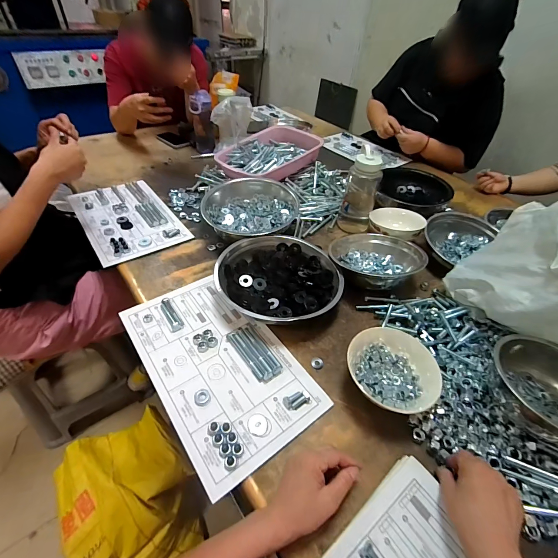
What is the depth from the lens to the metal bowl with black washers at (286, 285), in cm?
65.4
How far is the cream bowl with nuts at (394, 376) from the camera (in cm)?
51.4
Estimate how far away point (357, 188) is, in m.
0.789
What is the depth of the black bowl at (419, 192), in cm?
97.7
